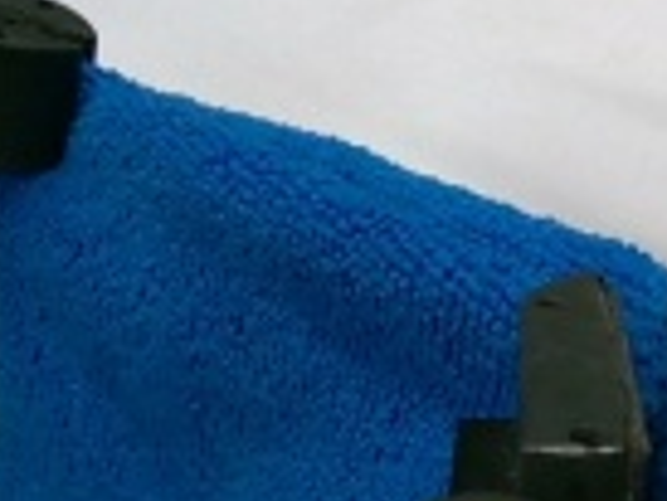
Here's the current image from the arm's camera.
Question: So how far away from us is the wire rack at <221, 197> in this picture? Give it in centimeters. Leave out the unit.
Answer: Wire rack not visible.

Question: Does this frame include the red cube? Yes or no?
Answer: No.

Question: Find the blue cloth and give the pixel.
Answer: <250, 415>

